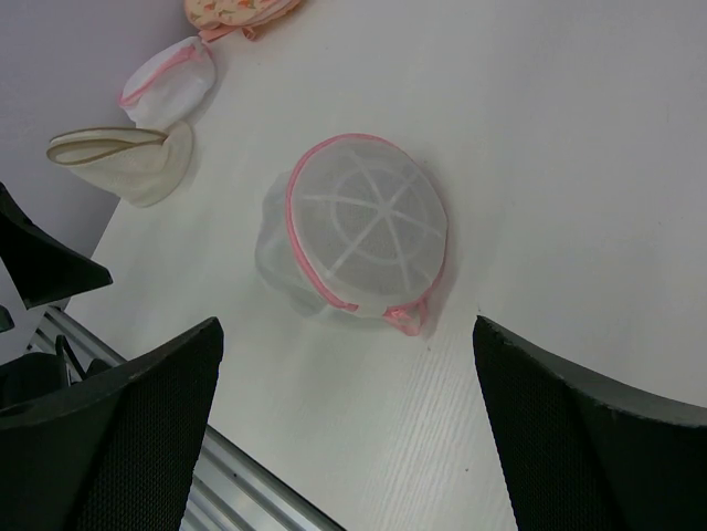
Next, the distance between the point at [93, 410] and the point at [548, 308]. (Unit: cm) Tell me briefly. The point at [93, 410] and the point at [548, 308] sit about 32.9 cm from each other.
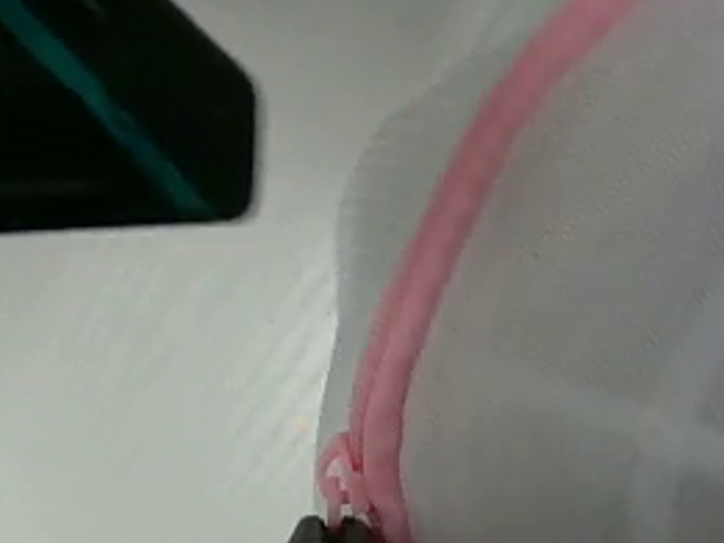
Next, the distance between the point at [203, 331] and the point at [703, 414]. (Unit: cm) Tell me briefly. The point at [203, 331] and the point at [703, 414] sit about 10.8 cm from each other.
